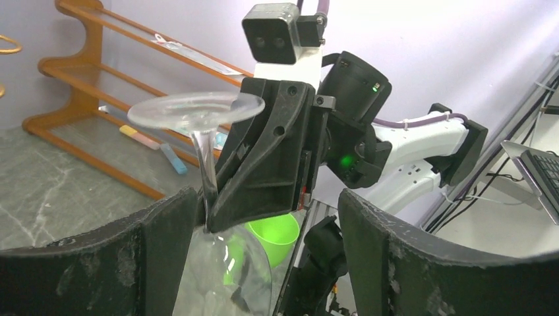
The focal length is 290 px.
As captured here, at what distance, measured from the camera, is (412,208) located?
0.75 metres

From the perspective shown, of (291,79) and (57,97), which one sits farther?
(57,97)

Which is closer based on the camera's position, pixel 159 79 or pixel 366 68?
pixel 366 68

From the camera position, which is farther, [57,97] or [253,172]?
[57,97]

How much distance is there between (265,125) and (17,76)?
684 millimetres

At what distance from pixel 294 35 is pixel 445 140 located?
315 millimetres

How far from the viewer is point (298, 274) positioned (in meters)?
0.53

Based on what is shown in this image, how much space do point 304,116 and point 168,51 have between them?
44.8 cm

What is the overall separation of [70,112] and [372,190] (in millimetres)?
754

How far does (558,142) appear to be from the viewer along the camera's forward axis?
57.7 cm

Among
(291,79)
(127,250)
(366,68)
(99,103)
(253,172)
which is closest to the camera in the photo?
(127,250)

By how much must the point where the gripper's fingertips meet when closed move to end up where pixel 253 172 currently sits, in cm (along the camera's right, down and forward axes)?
(-1.1, -0.9, 4.0)

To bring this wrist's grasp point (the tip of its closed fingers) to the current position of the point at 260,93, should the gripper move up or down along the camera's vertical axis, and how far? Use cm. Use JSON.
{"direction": "up", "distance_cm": 6.8}

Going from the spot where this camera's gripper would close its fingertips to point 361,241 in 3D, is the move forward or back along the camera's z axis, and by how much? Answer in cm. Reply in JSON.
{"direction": "back", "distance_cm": 4.2}

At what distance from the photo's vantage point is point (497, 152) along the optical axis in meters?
0.62

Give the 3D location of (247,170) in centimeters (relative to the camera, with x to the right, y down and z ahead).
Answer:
(-2.0, 0.7, 18.2)

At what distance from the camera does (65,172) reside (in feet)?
1.92

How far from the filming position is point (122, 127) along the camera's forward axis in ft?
2.47

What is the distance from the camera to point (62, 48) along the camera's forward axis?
2.165ft

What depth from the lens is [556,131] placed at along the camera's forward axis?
22.52 inches

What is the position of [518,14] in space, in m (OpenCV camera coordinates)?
(0.463, -0.280, 0.544)

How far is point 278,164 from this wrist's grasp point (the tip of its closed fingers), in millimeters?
63

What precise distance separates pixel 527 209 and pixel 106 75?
1.12m

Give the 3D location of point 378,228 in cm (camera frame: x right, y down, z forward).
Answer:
(3.2, 2.2, 9.1)

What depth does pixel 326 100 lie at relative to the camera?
0.710ft

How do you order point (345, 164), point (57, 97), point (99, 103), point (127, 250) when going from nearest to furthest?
point (127, 250)
point (345, 164)
point (57, 97)
point (99, 103)

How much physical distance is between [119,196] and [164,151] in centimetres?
17.6
